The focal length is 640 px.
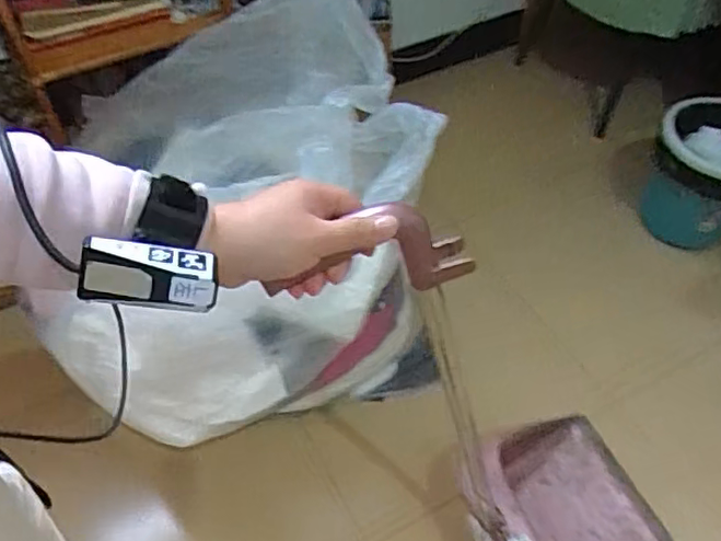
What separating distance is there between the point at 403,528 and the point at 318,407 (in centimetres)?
29.1

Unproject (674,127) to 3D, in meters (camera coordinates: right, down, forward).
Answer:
(0.743, -0.337, 1.519)

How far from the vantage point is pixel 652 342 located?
4.669ft

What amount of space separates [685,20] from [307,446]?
1.415m

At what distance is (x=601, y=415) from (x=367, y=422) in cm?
52.7

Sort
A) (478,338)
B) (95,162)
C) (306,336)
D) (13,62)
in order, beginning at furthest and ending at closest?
(478,338) > (13,62) > (306,336) > (95,162)

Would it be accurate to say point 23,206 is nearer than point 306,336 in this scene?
Yes

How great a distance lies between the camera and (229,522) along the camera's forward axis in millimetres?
1209

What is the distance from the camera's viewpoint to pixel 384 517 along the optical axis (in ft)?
3.949

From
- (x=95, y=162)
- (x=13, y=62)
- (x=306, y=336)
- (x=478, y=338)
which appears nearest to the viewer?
(x=95, y=162)

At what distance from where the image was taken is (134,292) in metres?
0.330

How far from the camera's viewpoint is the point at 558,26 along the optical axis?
6.151 ft

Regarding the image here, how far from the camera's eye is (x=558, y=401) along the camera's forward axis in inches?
56.32

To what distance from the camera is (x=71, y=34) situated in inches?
48.18

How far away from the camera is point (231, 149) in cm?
92.9

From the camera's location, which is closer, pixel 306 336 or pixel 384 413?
pixel 306 336

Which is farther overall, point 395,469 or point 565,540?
point 395,469

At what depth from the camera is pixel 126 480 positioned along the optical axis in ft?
4.052

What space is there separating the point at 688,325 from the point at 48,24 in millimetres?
1458

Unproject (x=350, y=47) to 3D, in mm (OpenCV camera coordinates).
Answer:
(-15, -338, 976)

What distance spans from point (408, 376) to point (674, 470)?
593mm

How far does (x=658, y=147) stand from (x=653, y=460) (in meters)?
0.739

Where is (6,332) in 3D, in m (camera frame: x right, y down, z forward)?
(-0.804, 0.141, 1.438)
